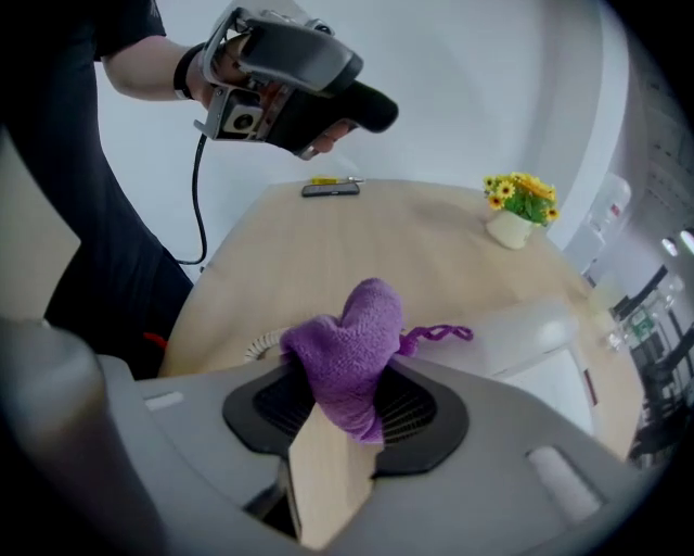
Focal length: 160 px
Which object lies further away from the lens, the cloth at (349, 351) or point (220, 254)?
point (220, 254)

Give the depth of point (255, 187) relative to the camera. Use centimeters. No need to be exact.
55 centimeters

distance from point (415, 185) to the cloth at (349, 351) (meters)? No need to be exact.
0.66 meters

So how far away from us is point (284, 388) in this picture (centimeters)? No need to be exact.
6 centimeters

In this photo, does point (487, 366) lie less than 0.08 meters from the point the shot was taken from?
no

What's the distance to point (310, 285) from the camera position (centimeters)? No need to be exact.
22 centimeters

